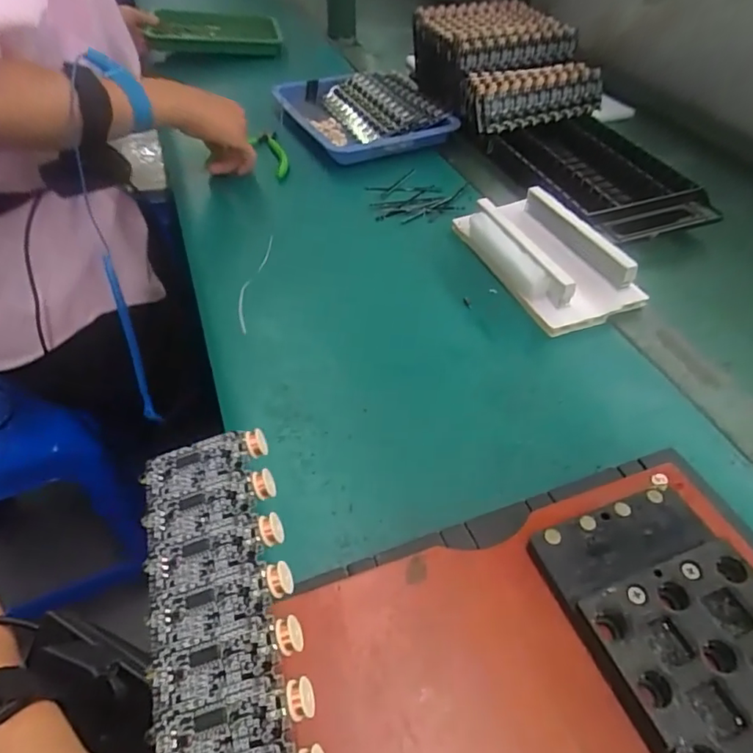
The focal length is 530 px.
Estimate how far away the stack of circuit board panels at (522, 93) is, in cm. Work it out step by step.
Opposite edges: (460, 107), (601, 91)
Real size ≈ 17.0 cm
Apparent size = √((601 - 460)² + (107 - 91)²) = 142 px
Distance from the camera = focal length · real size / apparent size = 530 · 17.0 / 142 = 63.5 cm
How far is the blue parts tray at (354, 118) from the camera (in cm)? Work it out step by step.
Opposite edges: (273, 89), (459, 127)
Real size ≈ 24.5 cm
Apparent size = √((459 - 273)² + (127 - 89)²) = 190 px
Distance from the camera = focal length · real size / apparent size = 530 · 24.5 / 190 = 68.3 cm
